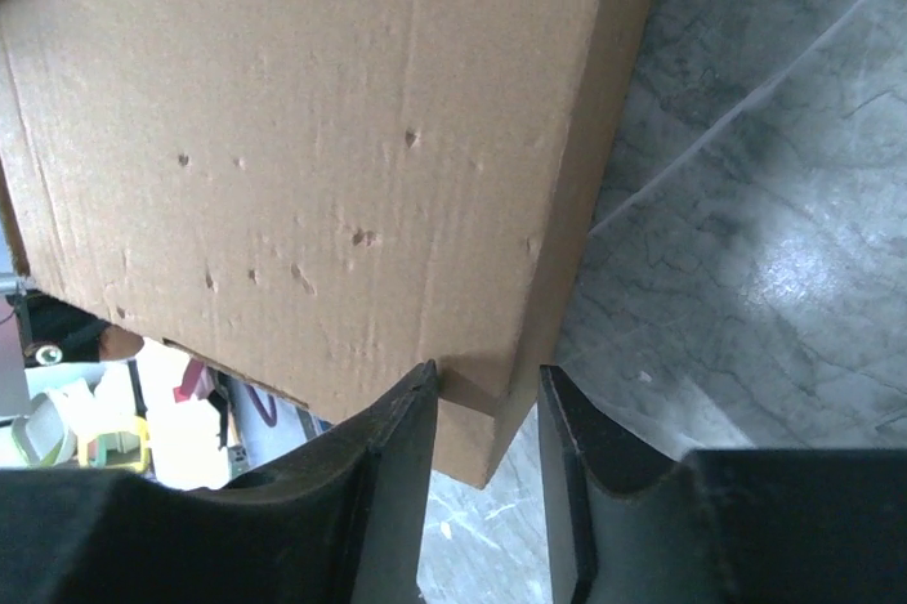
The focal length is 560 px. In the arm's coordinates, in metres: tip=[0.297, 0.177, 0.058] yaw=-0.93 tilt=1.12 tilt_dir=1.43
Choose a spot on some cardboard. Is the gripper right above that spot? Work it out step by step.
Cardboard: at (302, 183)
Spot straight below the gripper: (489, 376)
Offset right in the image ≈ -0.038 m
Offset up in the image ≈ 0.051 m
Image right, in the arm's axes = (cos(yaw), sin(yaw)) = (cos(-0.93), sin(-0.93)) = (0.598, -0.802)
Image up, in the arm's axes = (-sin(yaw), cos(yaw)) = (0.802, 0.598)
Move = offset right × image right + offset up × image up = -0.038 × (0.598, -0.802) + 0.051 × (0.802, 0.598) = (0.018, 0.061) m
Target = tip + move = (0.297, 0.177) + (0.018, 0.061) = (0.315, 0.238) m
Length of the move = √(0.018² + 0.061²) = 0.064 m
Lined up (within 0.02 m)? 0.064 ≥ 0.02, so no
